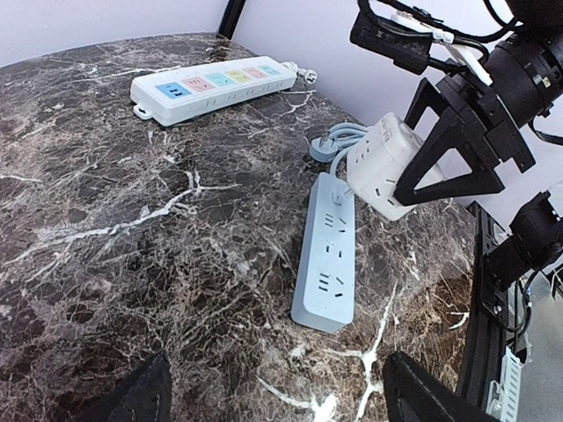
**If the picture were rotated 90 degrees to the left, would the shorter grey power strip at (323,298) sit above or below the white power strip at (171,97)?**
Above

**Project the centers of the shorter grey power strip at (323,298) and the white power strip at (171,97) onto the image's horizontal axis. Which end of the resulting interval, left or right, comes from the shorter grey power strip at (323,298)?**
Right

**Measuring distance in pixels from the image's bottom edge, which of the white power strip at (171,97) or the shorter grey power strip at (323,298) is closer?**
The shorter grey power strip

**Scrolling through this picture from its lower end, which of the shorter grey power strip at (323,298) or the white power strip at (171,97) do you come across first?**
The shorter grey power strip

